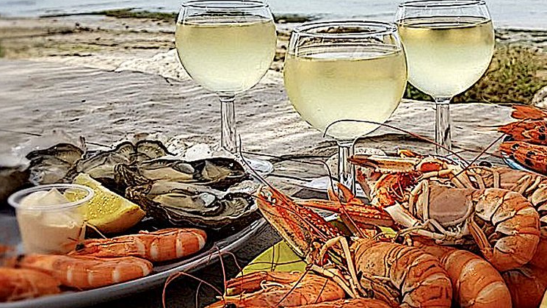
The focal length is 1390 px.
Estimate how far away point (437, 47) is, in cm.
100.3
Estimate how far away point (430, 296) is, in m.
0.74
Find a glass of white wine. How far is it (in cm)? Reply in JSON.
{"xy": [344, 80], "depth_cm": 92.4}
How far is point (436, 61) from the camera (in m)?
1.01
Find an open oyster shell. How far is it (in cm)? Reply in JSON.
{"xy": [195, 206], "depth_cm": 85.4}
